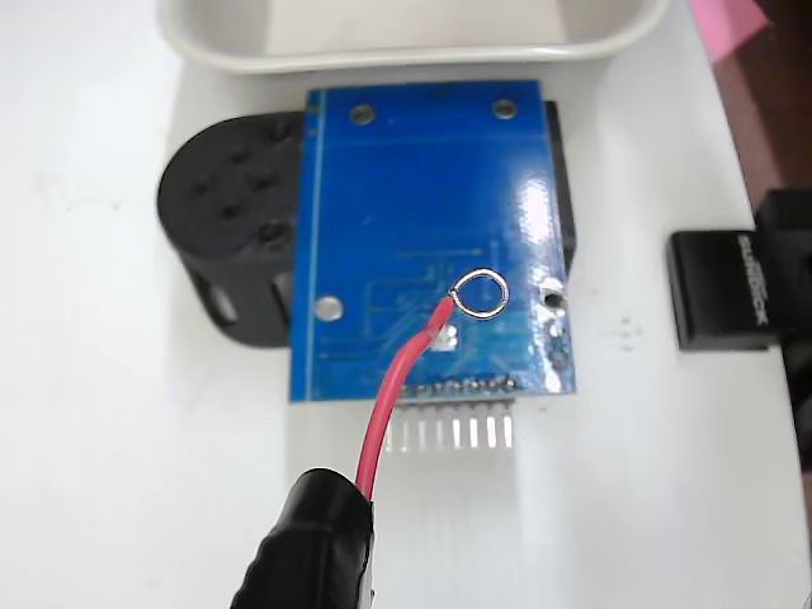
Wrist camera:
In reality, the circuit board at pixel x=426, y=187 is 8 centimeters wide.
